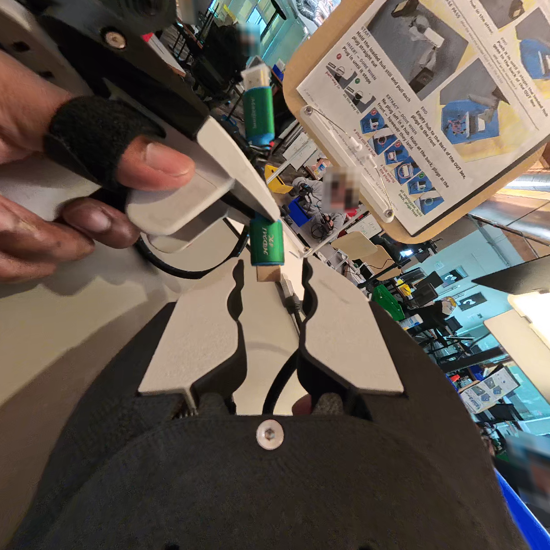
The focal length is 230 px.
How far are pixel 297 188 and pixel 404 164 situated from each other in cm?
205.3

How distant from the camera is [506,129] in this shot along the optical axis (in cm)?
31.1

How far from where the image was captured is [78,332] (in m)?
0.14

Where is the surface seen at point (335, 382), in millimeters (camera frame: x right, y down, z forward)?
(17, 30, 65)

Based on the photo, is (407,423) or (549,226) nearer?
(407,423)

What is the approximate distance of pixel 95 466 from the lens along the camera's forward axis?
0.05 m

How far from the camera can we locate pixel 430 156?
0.33m

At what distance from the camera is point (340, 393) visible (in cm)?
6.4

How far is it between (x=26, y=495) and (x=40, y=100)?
150 millimetres

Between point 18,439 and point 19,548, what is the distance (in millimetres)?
94

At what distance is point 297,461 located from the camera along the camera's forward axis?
0.150ft

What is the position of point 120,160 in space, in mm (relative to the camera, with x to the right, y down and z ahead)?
(-57, -43, 86)

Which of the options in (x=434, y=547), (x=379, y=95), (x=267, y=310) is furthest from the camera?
(x=379, y=95)

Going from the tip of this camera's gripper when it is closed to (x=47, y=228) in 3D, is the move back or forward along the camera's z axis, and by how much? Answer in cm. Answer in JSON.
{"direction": "back", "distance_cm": 4.5}

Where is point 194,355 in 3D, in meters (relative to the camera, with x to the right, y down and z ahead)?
(-0.025, 0.025, 0.072)

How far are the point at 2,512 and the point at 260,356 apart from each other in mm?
166

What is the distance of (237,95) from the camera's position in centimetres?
415.9

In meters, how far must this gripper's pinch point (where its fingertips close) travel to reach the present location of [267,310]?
0.14

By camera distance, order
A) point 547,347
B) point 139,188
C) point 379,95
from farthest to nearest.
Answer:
1. point 547,347
2. point 379,95
3. point 139,188

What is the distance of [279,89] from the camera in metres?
4.74

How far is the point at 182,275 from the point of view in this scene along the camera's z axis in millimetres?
199

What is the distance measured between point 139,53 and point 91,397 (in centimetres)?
11.7

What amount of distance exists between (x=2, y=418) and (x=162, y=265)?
0.390 feet

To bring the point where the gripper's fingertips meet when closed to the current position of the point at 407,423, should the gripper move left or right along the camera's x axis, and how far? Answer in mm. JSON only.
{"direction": "right", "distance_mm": 33}

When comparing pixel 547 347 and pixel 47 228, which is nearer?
pixel 47 228

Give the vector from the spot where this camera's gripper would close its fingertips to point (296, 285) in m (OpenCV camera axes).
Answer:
(0.034, 0.024, 0.211)
